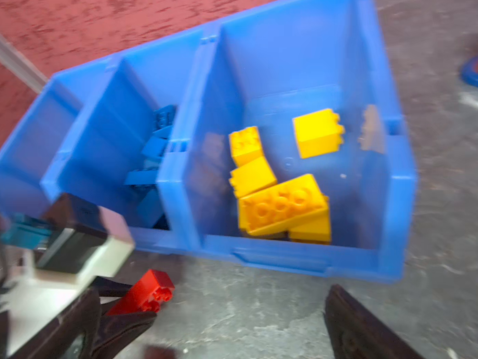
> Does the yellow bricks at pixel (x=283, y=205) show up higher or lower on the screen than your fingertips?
higher
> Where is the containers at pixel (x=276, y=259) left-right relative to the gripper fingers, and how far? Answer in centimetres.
right: 5.1
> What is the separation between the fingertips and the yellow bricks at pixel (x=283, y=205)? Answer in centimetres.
11.9
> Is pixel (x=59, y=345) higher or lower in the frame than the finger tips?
lower
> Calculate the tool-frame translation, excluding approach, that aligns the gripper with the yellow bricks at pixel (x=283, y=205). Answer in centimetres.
right: 6.1, then down: 2.2
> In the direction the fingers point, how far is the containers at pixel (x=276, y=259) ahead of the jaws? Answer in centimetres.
7.1
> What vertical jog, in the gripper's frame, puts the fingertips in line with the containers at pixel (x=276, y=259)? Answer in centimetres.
down: 5.0
